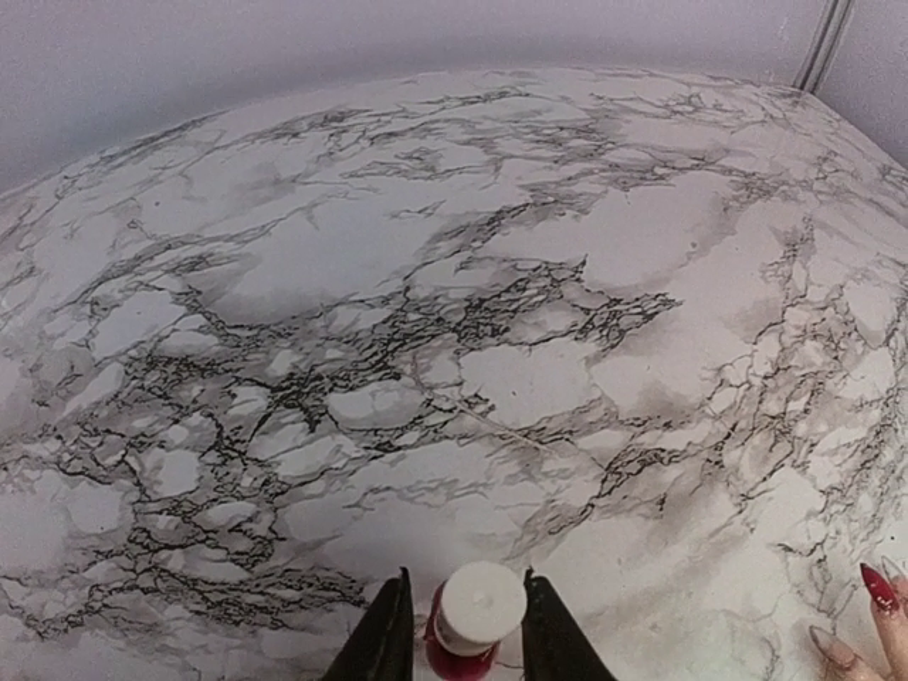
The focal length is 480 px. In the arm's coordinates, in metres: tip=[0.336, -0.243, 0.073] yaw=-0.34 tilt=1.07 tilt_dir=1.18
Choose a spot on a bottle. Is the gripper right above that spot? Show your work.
Bottle: pixel (480, 603)
Spot straight below the gripper: (467, 599)
Gap right in the image ≈ 0.002 m
Gap up in the image ≈ -0.002 m
Image right, in the arm's axes = (cos(yaw), sin(yaw)) = (cos(-0.34), sin(-0.34)) = (0.943, -0.333)
Image up, in the arm's axes = (-sin(yaw), cos(yaw)) = (0.333, 0.943)
Move = gap right × image right + gap up × image up = 0.002 × (0.943, -0.333) + (-0.002) × (0.333, 0.943) = (0.001, -0.003) m
Goal = tip + move = (0.336, -0.243) + (0.001, -0.003) = (0.337, -0.246) m
Length of the move = √(0.001² + (-0.003)²) = 0.003 m
Lined up (within 0.02 m)? 0.003 < 0.02, so yes
